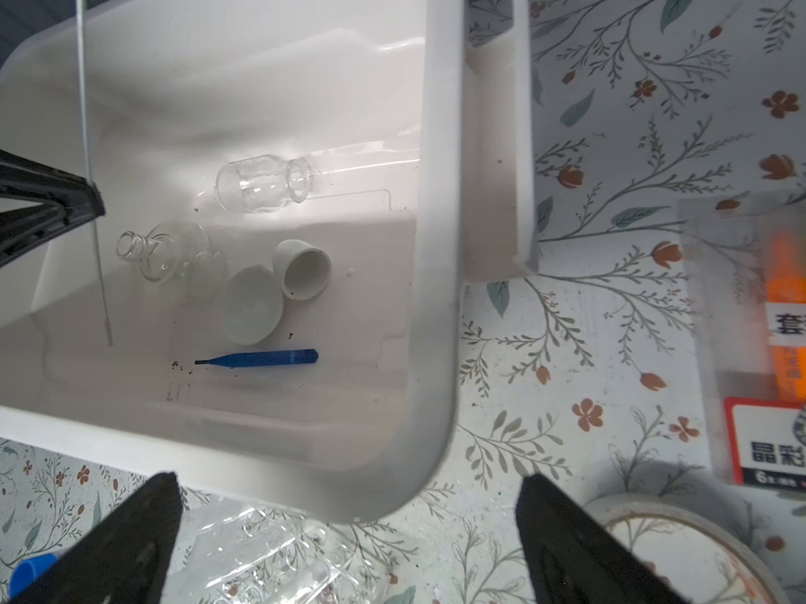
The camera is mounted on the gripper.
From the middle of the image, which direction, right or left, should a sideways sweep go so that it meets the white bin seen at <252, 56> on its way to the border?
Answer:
Left
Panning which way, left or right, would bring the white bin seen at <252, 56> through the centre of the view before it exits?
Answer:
Left
